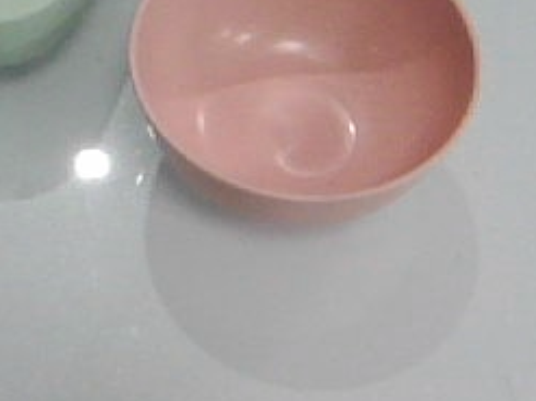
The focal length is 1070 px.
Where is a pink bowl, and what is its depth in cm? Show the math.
Pixel: (307, 61)
Endpoints: (133, 70), (476, 70)
Size in pixels = 476 - 133 = 343 px
True size ≈ 13.2 cm
Distance = focal length · true size / size in pixels = 1070 · 13.2 / 343 = 41.2 cm
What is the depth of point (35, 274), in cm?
42.7
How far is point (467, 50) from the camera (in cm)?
40.8
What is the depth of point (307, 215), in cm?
39.5
